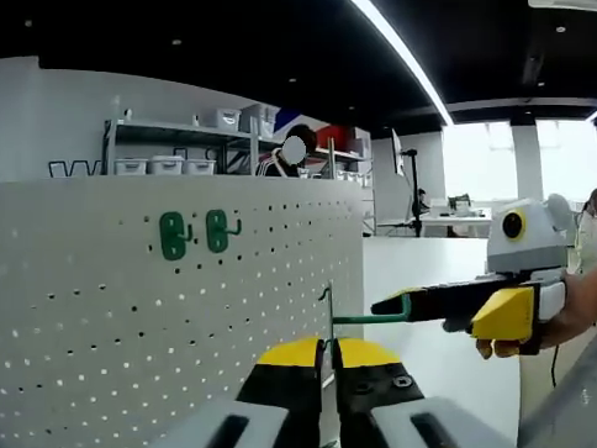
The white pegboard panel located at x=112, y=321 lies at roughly 17.4 centimetres from the camera.
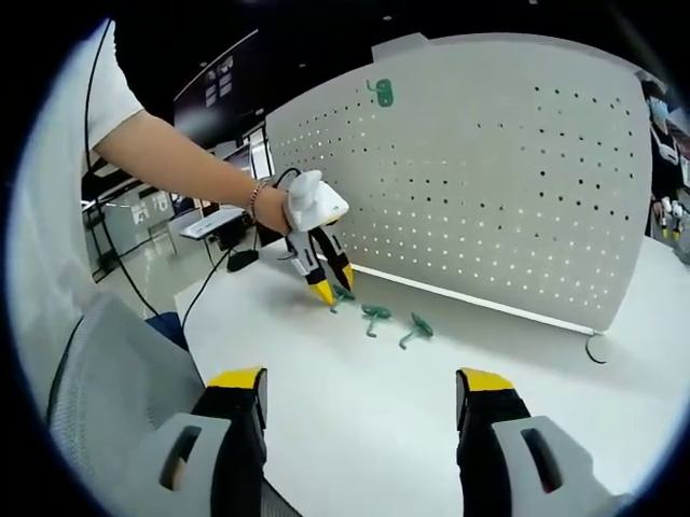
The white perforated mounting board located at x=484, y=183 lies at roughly 23.9 centimetres from the camera.
